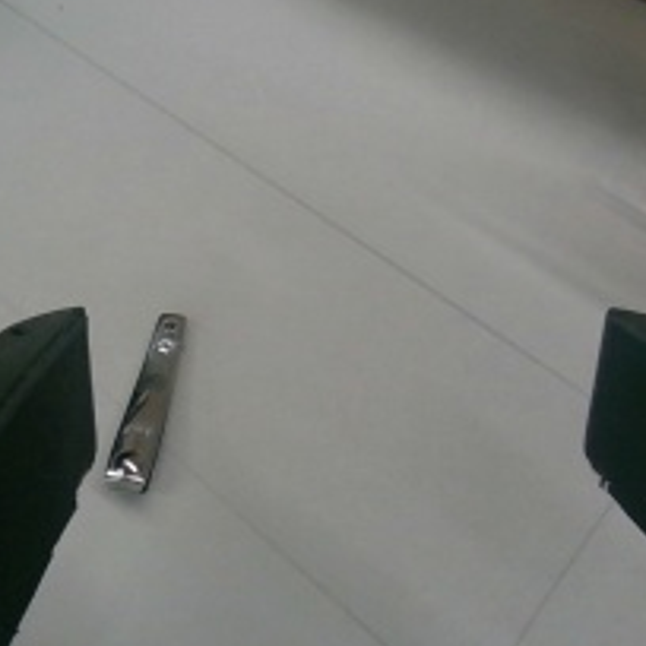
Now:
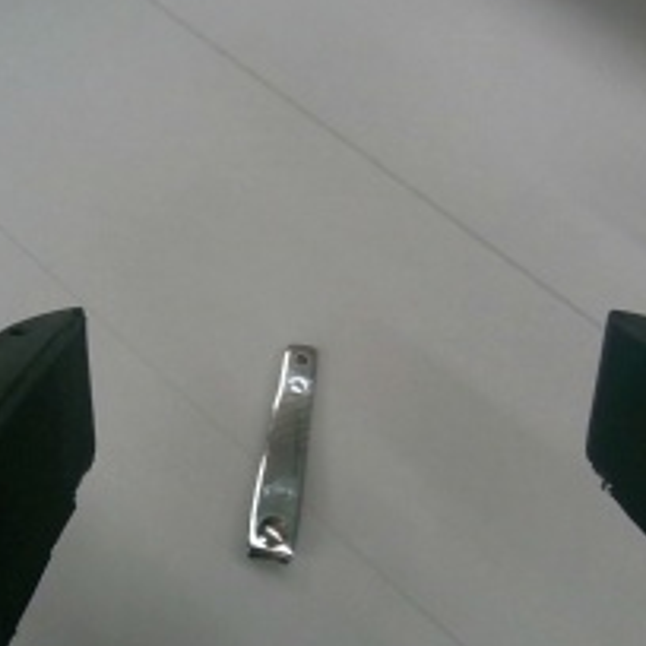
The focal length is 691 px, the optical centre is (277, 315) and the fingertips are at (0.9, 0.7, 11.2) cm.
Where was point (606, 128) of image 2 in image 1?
[453, 136]
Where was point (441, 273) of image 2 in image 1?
[303, 255]
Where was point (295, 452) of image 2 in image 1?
[159, 403]
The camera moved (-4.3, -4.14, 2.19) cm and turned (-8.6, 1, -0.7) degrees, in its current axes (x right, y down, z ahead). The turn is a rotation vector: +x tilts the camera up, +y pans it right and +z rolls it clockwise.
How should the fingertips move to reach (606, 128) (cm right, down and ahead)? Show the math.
Match in image 1: (453, 136)
Lens distortion: small
Without the rotation = (453, 136) rotated by (8.6, -1, 0.7) degrees = (452, 23)
Parallax in x = 452 - 606 = -154 px
Pixels from centre = 452 - 277 = 175 px
Depth = (focal length × move right - pixels from centre × move ahead) / parallax = (691 × (-4.3) - 175 × 2.19) / (-154) = (-2971.3 - 383.25) / (-154) = -3354.55 / (-154) = 21.8 cm
Right of the camera ≈ 10.5 cm
Down from the camera ≈ -6.0 cm
Offset = (right, down, depth) - fingertips = (10.5, -6.0, 21.8) - (0.9, 0.7, 11.2) = (9.6, -6.7, 10.6) cm
Between the fingers? no
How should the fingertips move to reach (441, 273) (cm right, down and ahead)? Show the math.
Match in image 1: (303, 255)
Lens distortion: small
Without the rotation = (303, 255) rotated by (8.6, -1, 0.7) degrees = (293, 149)
Parallax in x = 293 - 441 = -148 px
Pixels from centre = 293 - 277 = 16 px
Depth = (focal length × move right - pixels from centre × move ahead) / parallax = (691 × (-4.3) - 16 × 2.19) / (-148) = (-2971.3 - 35.04) / (-148) = -3006.34 / (-148) = 20.3 cm
Right of the camera = (x - centre x) × depth / focal length = (441 - 277) × 20.3 / 691 = 4.8 cm
Down from the camera = (y - centre y) × depth / focal length = (273 - 315) × 20.3 / 691 = -1.2 cm
Offset = (right, down, depth) - fingertips = (4.8, -1.2, 20.3) - (0.9, 0.7, 11.2) = (3.9, -1.9, 9.1) cm
Between the fingers? no
